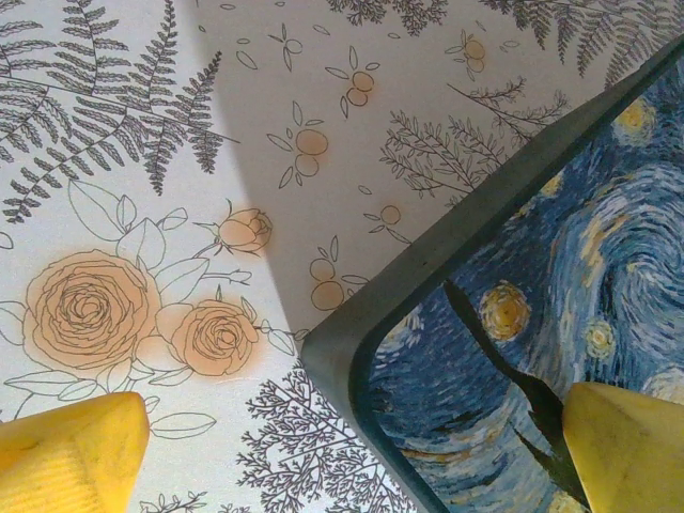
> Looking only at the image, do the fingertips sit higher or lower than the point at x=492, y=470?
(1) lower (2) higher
2
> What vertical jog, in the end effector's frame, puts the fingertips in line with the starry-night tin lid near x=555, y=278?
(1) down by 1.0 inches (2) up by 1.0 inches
2
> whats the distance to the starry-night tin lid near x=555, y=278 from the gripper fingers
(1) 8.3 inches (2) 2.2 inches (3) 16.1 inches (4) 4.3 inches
2
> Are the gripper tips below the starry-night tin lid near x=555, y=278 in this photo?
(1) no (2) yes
2
